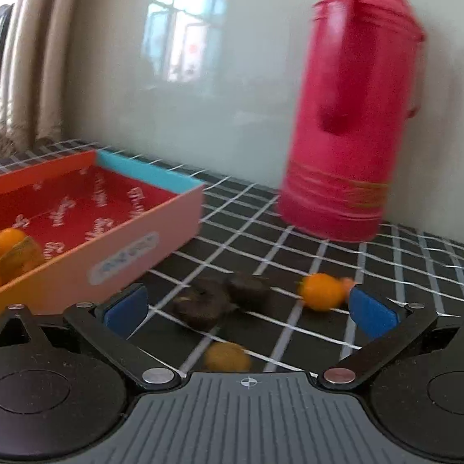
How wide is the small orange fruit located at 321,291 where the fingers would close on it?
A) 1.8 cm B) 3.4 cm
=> B)
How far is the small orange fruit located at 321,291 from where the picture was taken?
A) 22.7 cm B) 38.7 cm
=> A)
